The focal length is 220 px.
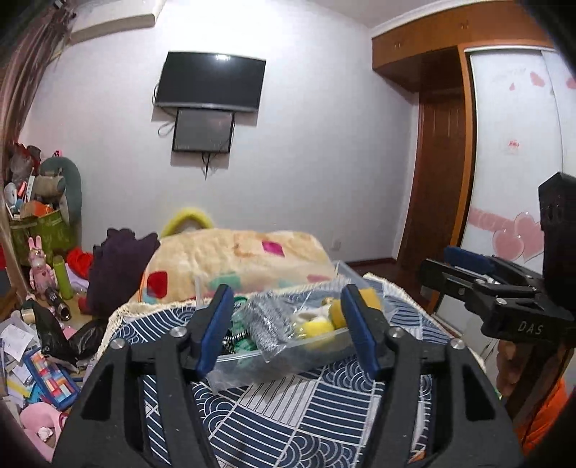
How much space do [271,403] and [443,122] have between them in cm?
251.6

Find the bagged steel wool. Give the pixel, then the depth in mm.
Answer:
[268,328], 215 mm

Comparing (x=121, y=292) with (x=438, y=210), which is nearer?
(x=121, y=292)

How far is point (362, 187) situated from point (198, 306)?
197.5 centimetres

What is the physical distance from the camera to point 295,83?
1.446 meters

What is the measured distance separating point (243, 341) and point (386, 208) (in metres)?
2.250

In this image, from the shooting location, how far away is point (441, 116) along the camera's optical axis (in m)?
1.642

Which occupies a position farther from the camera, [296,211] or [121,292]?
[296,211]

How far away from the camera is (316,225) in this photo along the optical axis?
1.898 m

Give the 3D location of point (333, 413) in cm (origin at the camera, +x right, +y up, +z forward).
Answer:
(5.2, -20.5, 18.6)

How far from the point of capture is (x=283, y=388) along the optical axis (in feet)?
0.717

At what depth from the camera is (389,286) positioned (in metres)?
0.433

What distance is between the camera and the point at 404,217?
7.399 ft

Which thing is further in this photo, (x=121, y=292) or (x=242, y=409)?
(x=121, y=292)

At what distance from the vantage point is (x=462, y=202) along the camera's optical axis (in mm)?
1059

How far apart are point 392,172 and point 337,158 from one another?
0.721 m

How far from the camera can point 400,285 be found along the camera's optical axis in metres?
1.925

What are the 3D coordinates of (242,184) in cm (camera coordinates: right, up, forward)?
(-33.4, 35.0, 154.9)
